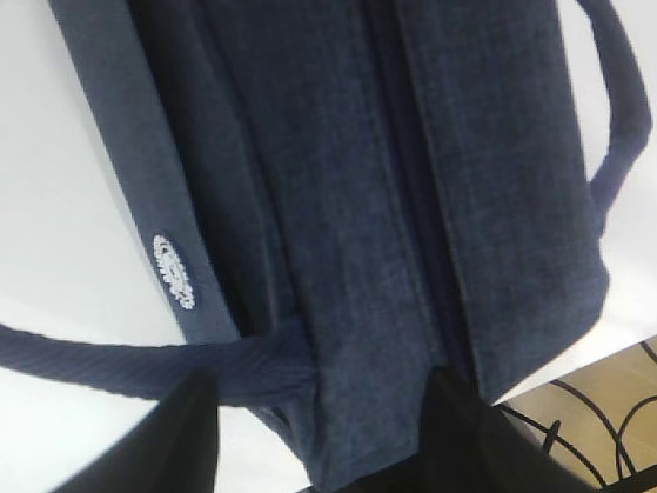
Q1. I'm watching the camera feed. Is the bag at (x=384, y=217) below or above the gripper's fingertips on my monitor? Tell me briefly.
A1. In the picture, the bag at (x=384, y=217) is above the gripper's fingertips.

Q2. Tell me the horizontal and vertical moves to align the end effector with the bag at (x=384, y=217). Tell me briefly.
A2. I'd say 1.5 cm right and 3.4 cm up.

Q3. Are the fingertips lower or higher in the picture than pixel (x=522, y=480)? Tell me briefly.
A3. The fingertips are higher in the picture.

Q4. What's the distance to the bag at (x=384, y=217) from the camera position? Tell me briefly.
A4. Depth: 14.1 cm.

